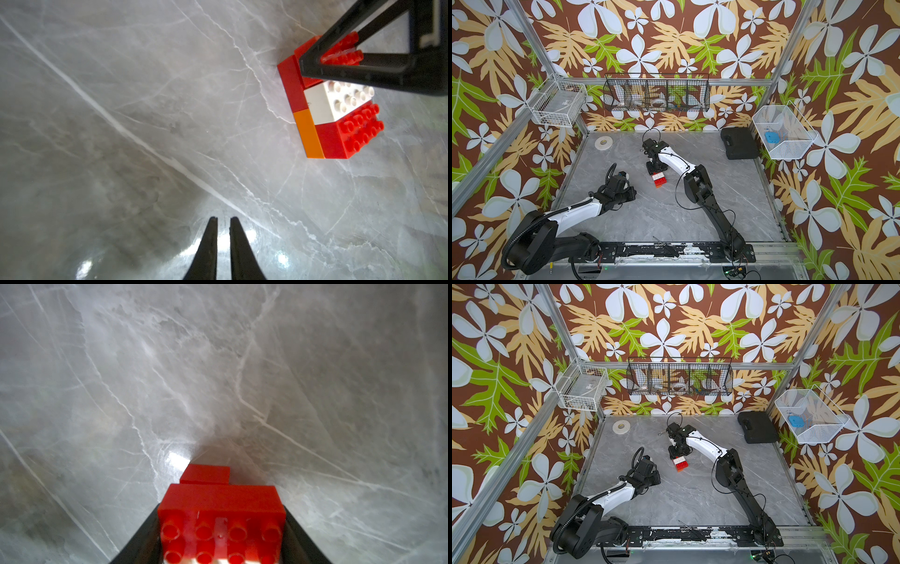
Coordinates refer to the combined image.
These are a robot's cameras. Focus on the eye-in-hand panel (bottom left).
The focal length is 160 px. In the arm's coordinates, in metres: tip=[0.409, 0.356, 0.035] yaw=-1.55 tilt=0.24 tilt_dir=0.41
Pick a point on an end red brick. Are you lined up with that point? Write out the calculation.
End red brick: pixel (220, 509)
Going straight down, the gripper lands at: (223, 512)
Gap right in the picture ≈ -0.001 m
Gap up in the picture ≈ 0.014 m
Picture right, in the arm's axes = (cos(yaw), sin(yaw)) = (cos(-1.55), sin(-1.55)) = (0.021, -1.000)
Picture up, in the arm's axes = (-sin(yaw), cos(yaw)) = (1.000, 0.021)
Move = gap right × picture right + gap up × picture up = -0.001 × (0.021, -1.000) + 0.014 × (1.000, 0.021) = (0.014, 0.001) m
Target = tip + move = (0.409, 0.356) + (0.014, 0.001) = (0.423, 0.357) m
Distance to move = √(0.014² + 0.001²) = 0.014 m
Lined up (within 0.02 m)? 0.014 < 0.02, so yes
